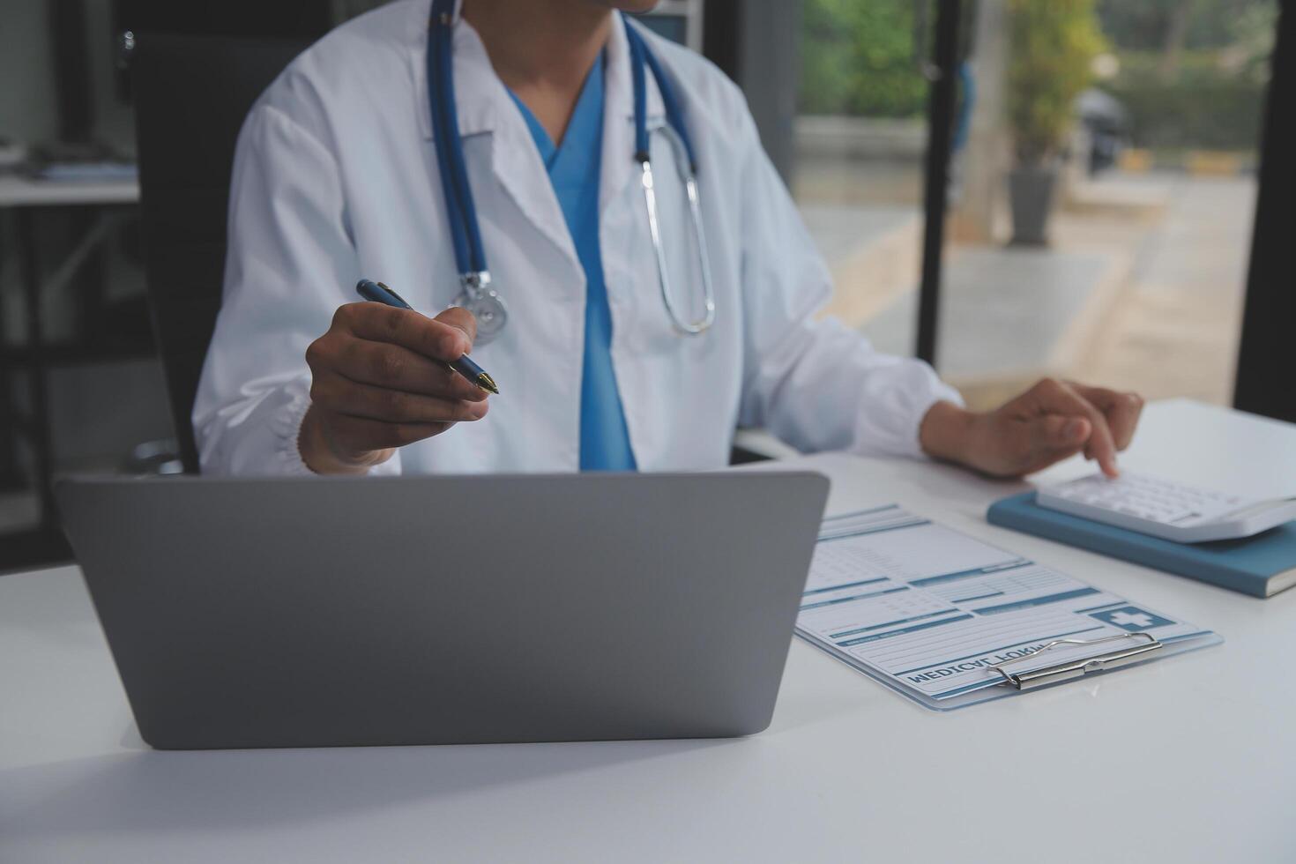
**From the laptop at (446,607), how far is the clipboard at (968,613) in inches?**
around 13.7 in

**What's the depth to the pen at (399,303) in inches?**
around 39.2 in

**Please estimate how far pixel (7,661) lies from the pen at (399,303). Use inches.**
around 11.6 in

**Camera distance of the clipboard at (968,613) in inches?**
around 41.8 in

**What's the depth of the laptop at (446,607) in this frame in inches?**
around 33.8 in

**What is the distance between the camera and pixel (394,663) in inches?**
around 34.6 in

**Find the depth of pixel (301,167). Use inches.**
around 53.0 in

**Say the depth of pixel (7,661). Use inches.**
around 39.9 in

